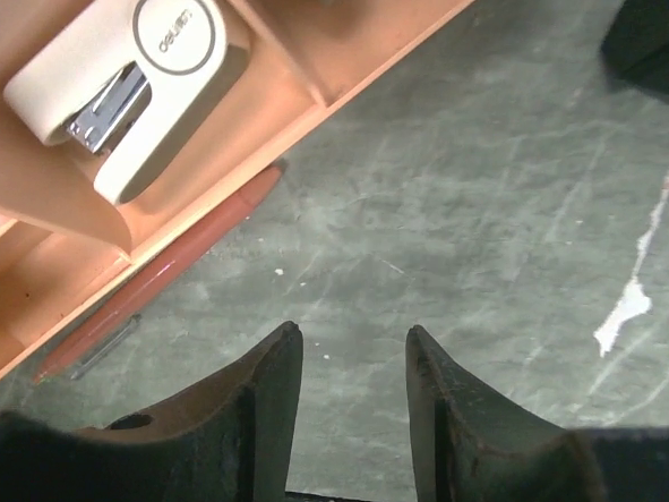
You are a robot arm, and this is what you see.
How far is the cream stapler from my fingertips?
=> About 3.7 in
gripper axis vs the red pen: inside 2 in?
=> Nope
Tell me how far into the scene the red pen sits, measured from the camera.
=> About 7.6 in
